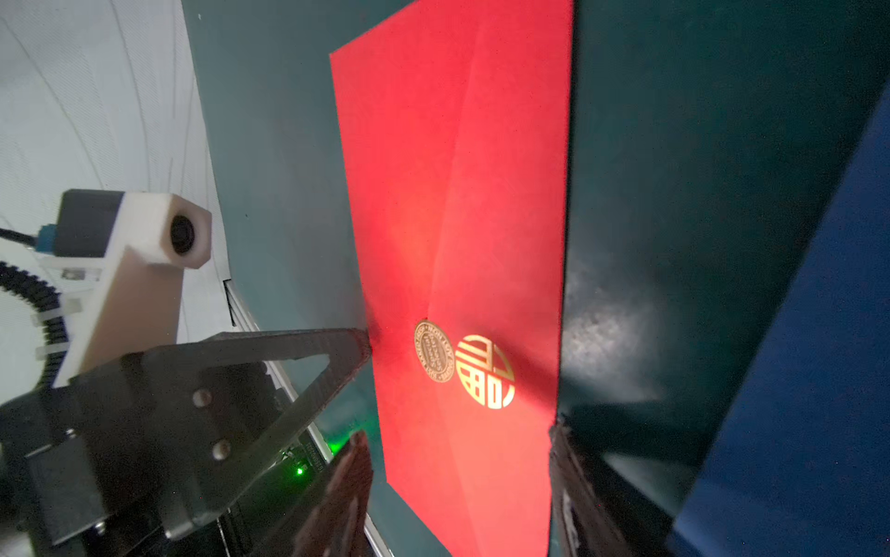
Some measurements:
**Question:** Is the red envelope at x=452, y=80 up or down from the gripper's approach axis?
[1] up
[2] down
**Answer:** 1

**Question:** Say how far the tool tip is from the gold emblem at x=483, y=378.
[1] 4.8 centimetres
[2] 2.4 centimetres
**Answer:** 2

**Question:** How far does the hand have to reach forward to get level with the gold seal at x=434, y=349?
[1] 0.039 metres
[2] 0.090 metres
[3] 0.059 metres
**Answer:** 1

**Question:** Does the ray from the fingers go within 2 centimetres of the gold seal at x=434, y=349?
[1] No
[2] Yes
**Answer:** 2

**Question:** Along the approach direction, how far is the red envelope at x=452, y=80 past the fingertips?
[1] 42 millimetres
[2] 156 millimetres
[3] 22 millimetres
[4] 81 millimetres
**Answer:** 1

